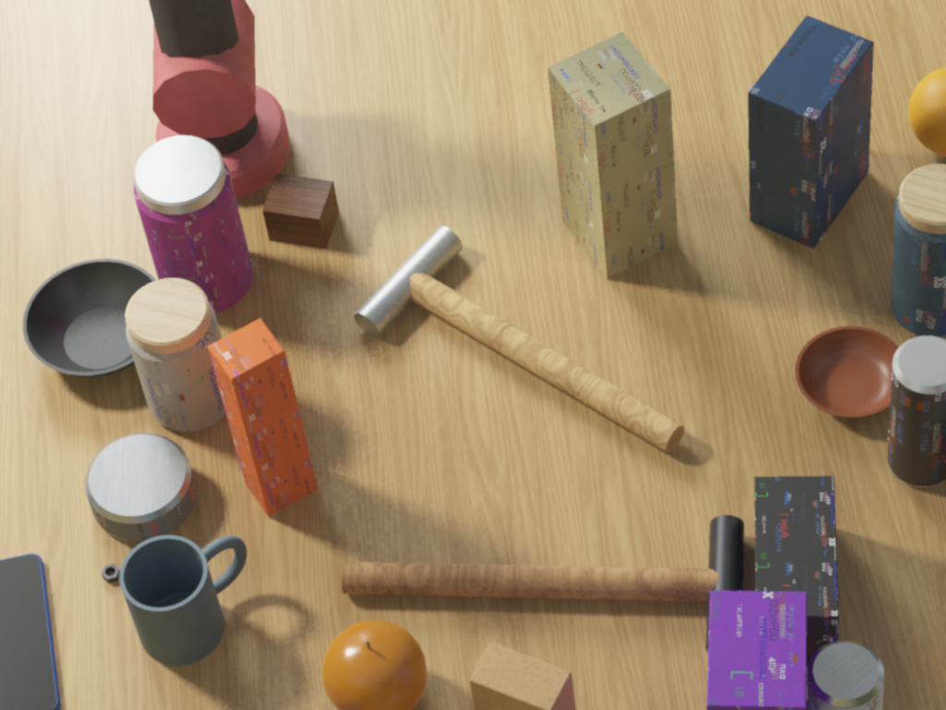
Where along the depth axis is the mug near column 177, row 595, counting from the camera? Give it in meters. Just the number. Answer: 2.20
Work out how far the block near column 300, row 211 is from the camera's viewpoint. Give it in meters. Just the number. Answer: 2.37
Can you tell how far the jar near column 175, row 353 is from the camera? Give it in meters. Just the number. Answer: 2.21
